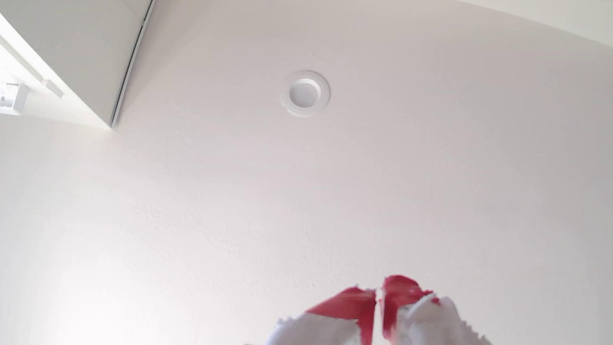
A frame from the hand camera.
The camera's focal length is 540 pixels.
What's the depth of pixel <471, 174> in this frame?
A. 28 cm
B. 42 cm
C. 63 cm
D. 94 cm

C

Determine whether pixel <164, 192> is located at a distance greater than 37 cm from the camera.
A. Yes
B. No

A

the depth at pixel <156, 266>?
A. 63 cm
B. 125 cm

A

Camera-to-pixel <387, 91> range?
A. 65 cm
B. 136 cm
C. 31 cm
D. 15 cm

A

